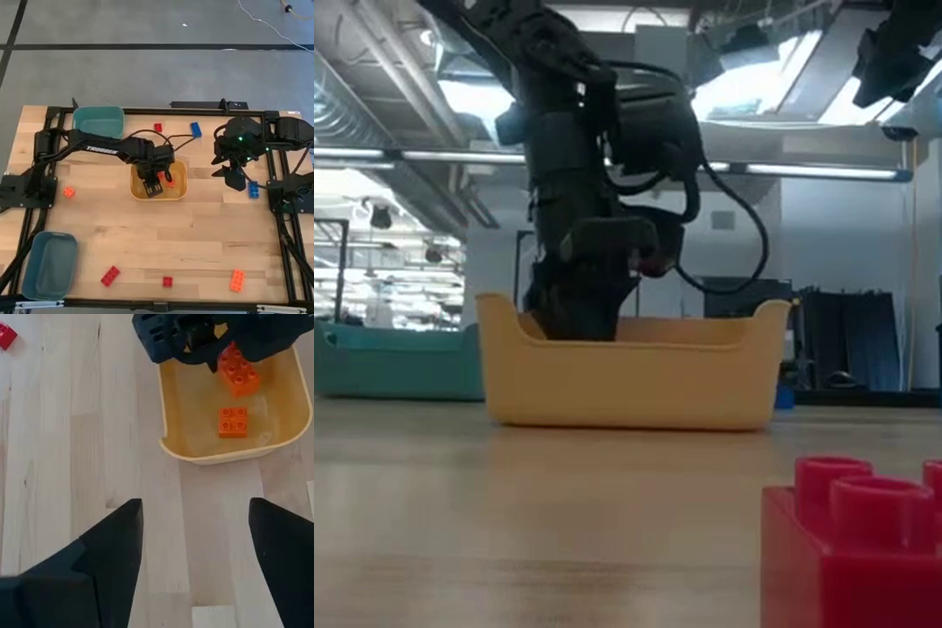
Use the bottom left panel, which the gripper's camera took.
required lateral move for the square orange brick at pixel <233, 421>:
right
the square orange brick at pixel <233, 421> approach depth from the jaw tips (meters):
0.243
